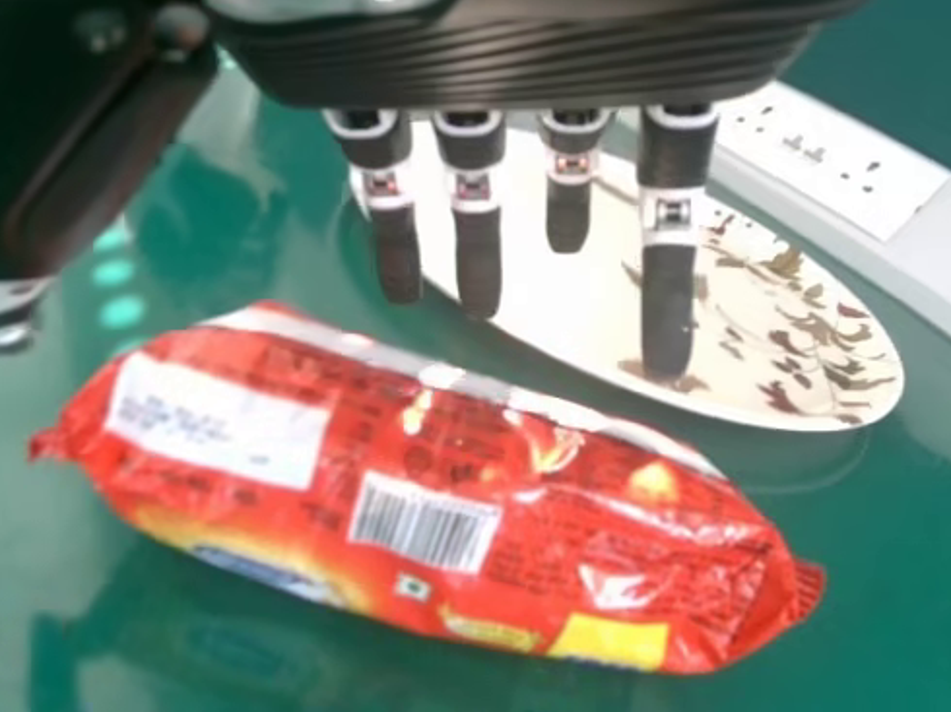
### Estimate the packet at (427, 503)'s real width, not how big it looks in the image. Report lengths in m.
0.054

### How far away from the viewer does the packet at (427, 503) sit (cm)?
12.7

